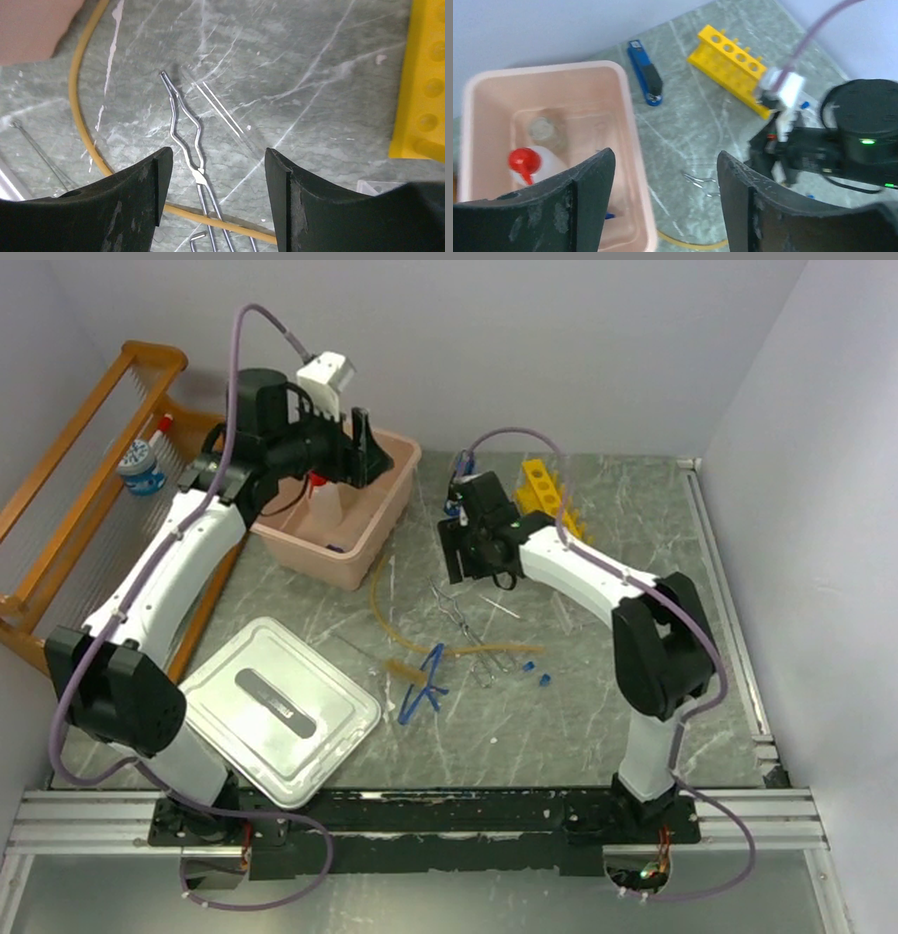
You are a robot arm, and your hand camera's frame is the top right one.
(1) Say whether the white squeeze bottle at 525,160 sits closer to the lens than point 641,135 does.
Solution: Yes
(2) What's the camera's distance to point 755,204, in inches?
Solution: 3.1in
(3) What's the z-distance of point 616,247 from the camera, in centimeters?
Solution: 38.1cm
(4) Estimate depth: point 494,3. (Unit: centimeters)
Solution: 31.9cm
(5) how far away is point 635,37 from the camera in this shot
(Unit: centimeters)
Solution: 56.7cm
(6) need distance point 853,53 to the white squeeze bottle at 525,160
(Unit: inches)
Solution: 31.8in
